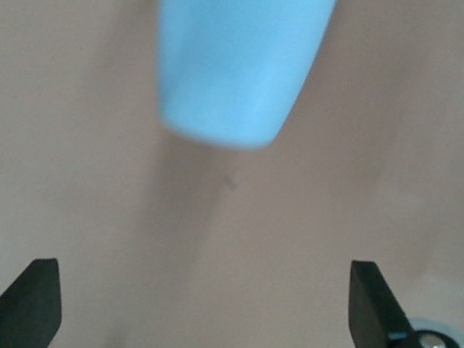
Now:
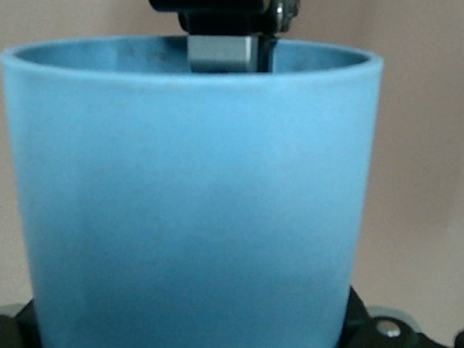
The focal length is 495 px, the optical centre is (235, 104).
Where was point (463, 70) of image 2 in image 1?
[410, 57]
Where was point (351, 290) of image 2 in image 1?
on the gripper
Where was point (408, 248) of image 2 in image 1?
[344, 192]
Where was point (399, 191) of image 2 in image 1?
[345, 143]
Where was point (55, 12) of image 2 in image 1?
out of view
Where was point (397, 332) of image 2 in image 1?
on the gripper
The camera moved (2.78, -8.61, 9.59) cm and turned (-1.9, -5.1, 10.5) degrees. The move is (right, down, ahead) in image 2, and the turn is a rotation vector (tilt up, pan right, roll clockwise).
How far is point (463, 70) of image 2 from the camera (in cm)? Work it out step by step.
In image 1: (410, 57)
Lens distortion: small
Corrected for the turn = (410, 57) rotated by (1.9, 5.1, -10.5) degrees = (448, 2)
Parallax in y = 2 - 70 = -68 px
Pixels from centre = 2 - 104 = -102 px
Depth = (focal length * move down - pixels from centre * move ahead) / parallax = (495 * (-8.61) - (-102) * 9.59) / (-68) = (-4261.95 - (-978.18)) / (-68) = -3283.77 / (-68) = 48.3 cm
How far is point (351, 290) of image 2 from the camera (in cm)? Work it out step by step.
In image 1: it moves with the camera, so can't triangulate
Depth by eye ~ 13.3 cm
